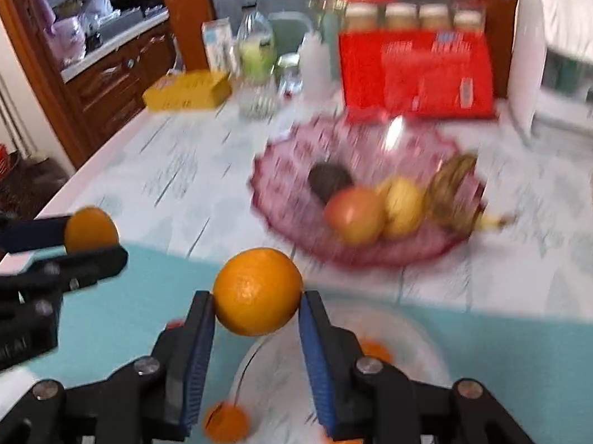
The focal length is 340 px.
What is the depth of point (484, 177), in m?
0.422
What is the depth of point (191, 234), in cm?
44.6
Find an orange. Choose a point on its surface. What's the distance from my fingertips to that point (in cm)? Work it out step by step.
Where the fingertips would meet: at (259, 304), depth ≈ 12.9 cm
Orange: at (256, 291), depth ≈ 11.4 cm
Forward = object depth - fingertip depth = 11.4 - 12.9 = -1.5 cm
Right of the fingertips ≈ -0.1 cm
Down from the fingertips ≈ -0.9 cm
Distance = sqrt(forward^2 + right^2 + down^2) = sqrt((-1.5)^2 + (-0.1)^2 + (-0.9)^2) = 1.8 cm
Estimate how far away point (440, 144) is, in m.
0.399
